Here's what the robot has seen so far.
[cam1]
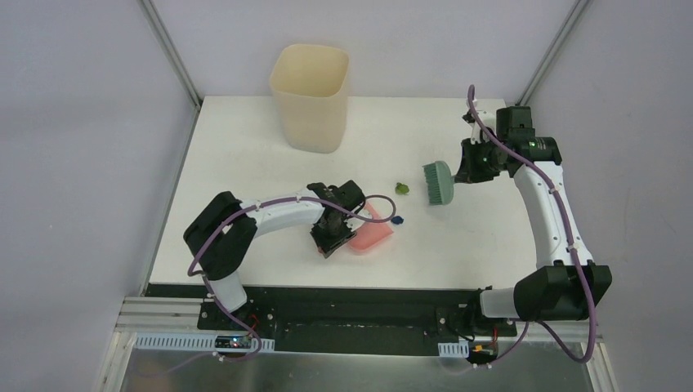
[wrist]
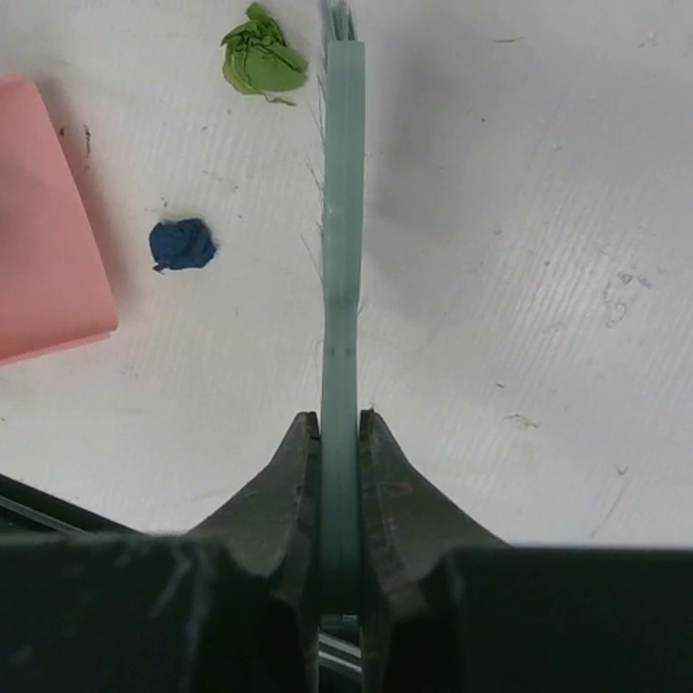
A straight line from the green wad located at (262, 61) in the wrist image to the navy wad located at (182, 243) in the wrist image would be 4.1 inches long.
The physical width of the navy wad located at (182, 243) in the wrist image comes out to 1.4 inches.
